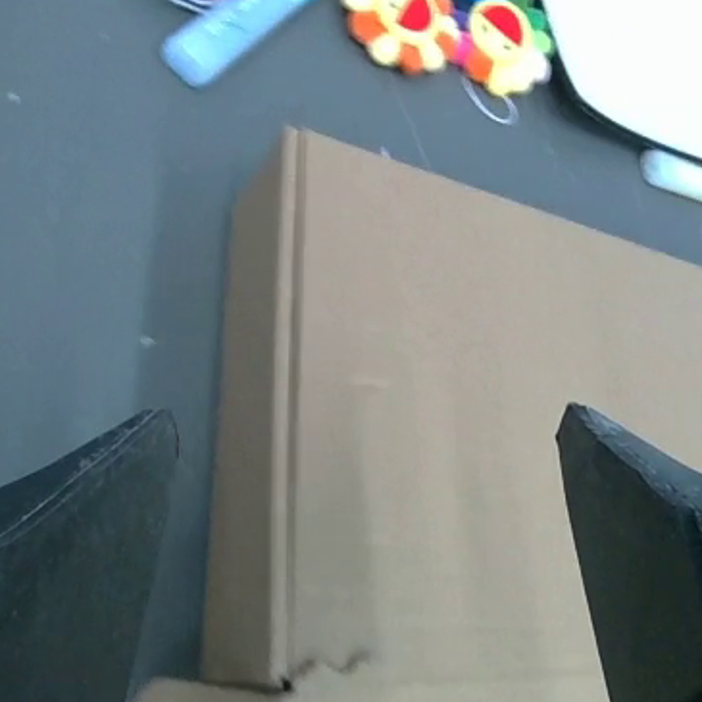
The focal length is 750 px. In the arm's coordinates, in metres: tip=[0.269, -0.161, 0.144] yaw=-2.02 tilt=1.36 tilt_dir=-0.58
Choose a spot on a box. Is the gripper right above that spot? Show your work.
Box: at (420, 320)
Going straight down, the gripper lands at: (167, 535)
Error right in the image: about 0.064 m
Error up in the image: about 0.071 m
Image right, in the arm's axes = (cos(yaw), sin(yaw)) = (cos(-2.02), sin(-2.02)) = (-0.434, -0.901)
Image up, in the arm's axes = (-sin(yaw), cos(yaw)) = (0.901, -0.434)
Move = error right * image right + error up * image up = 0.064 * (-0.434, -0.901) + 0.071 * (0.901, -0.434) = (0.036, -0.088) m
Target = tip + move = (0.269, -0.161) + (0.036, -0.088) = (0.305, -0.249) m
Length of the move = sqrt(0.036^2 + (-0.088)^2) = 0.095 m
Lined up (within 0.02 m)? 0.095 >= 0.02, so no
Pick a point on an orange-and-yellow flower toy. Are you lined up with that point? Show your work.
Orange-and-yellow flower toy: at (399, 20)
Going straight down, the gripper lands at: (167, 535)
Error right in the image: about 0.082 m
Error up in the image: about 0.261 m
Image right, in the arm's axes = (cos(yaw), sin(yaw)) = (cos(-2.02), sin(-2.02)) = (-0.434, -0.901)
Image up, in the arm's axes = (-sin(yaw), cos(yaw)) = (0.901, -0.434)
Move = error right * image right + error up * image up = 0.082 * (-0.434, -0.901) + 0.261 * (0.901, -0.434) = (0.200, -0.187) m
Target = tip + move = (0.269, -0.161) + (0.200, -0.187) = (0.469, -0.348) m
Length of the move = sqrt(0.200^2 + (-0.187)^2) = 0.274 m
Lined up (within 0.02 m)? 0.274 >= 0.02, so no
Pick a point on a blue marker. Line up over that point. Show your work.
Blue marker: at (237, 22)
Going straight down, the gripper lands at: (167, 535)
Error right in the image: about -0.001 m
Error up in the image: about 0.219 m
Image right, in the arm's axes = (cos(yaw), sin(yaw)) = (cos(-2.02), sin(-2.02)) = (-0.434, -0.901)
Image up, in the arm's axes = (-sin(yaw), cos(yaw)) = (0.901, -0.434)
Move = error right * image right + error up * image up = -0.001 * (-0.434, -0.901) + 0.219 * (0.901, -0.434) = (0.198, -0.094) m
Target = tip + move = (0.269, -0.161) + (0.198, -0.094) = (0.467, -0.255) m
Length of the move = sqrt(0.198^2 + (-0.094)^2) = 0.219 m
Already lined up (within 0.02 m)? 0.219 >= 0.02, so no
